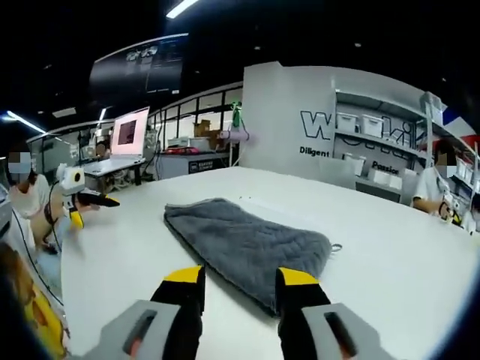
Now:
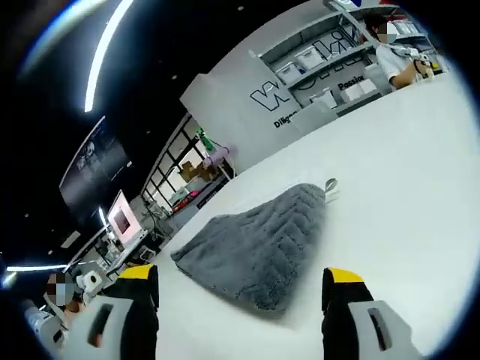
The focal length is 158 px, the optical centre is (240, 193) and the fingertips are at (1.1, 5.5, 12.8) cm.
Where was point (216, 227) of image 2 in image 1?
[225, 212]
